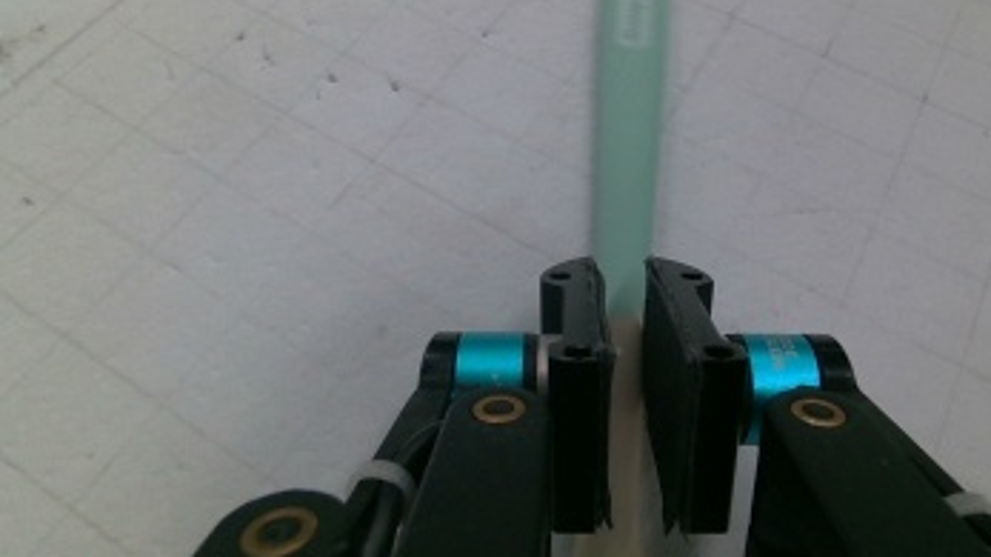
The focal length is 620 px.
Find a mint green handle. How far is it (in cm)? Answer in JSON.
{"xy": [632, 32], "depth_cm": 14.8}
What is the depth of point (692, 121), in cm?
13.8
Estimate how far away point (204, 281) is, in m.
0.119
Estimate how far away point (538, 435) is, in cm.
6.5
